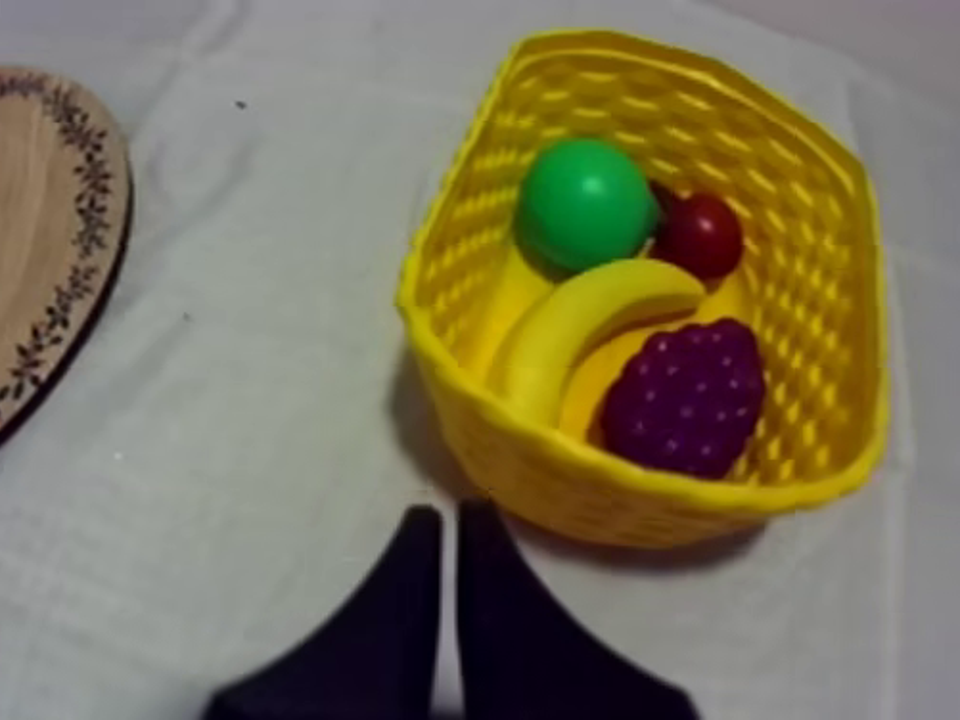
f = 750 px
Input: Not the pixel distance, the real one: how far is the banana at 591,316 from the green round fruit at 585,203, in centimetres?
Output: roughly 5.5 centimetres
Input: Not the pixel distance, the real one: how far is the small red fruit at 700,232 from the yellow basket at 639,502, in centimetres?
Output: roughly 17.9 centimetres
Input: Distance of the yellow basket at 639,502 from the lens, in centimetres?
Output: roughly 22.5 centimetres
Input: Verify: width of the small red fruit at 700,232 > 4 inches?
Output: no
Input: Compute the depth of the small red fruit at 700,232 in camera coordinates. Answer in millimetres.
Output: roughly 354 millimetres
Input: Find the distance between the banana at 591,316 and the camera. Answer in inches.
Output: roughly 12.7 inches
